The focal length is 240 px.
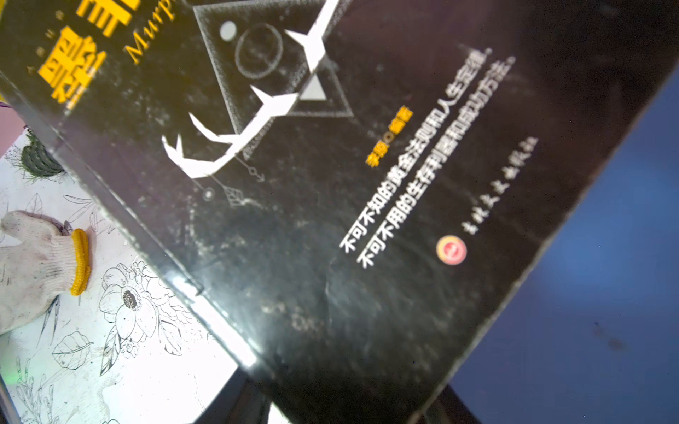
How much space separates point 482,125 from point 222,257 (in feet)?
0.266

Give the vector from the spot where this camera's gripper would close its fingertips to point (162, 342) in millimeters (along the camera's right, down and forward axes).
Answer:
(-192, 94, 175)

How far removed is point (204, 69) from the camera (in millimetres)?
83

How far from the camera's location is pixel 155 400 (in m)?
0.259

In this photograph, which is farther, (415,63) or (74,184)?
(74,184)

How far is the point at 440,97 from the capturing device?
0.066 meters

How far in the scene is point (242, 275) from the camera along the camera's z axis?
70 millimetres

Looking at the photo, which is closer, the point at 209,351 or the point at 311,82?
the point at 311,82

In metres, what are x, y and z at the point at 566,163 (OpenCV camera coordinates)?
(0.057, -0.010, 0.058)

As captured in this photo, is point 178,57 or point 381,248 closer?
point 381,248

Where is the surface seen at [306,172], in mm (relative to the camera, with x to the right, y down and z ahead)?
(-8, -10, 71)

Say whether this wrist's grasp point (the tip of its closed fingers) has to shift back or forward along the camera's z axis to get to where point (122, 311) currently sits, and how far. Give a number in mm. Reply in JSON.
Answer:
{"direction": "forward", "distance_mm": 190}

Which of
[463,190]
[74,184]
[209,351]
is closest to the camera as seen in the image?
[463,190]

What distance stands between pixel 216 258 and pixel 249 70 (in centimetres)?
5.9

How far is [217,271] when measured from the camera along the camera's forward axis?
72mm

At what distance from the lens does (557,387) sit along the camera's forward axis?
86 millimetres

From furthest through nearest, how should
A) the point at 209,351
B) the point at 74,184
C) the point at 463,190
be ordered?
the point at 74,184
the point at 209,351
the point at 463,190

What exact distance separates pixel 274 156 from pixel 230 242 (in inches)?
1.11

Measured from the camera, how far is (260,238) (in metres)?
0.071

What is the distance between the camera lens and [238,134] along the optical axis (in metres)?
0.078

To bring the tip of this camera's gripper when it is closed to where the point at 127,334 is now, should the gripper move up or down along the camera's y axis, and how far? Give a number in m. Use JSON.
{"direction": "down", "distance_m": 0.090}

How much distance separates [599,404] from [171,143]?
171 millimetres

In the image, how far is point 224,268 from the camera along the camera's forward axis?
0.071m

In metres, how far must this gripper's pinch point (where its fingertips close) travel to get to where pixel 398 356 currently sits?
0.043

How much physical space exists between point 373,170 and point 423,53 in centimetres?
3.5

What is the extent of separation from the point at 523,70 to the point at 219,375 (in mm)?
324

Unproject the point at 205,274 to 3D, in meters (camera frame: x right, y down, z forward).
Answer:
(-0.039, 0.019, 0.072)
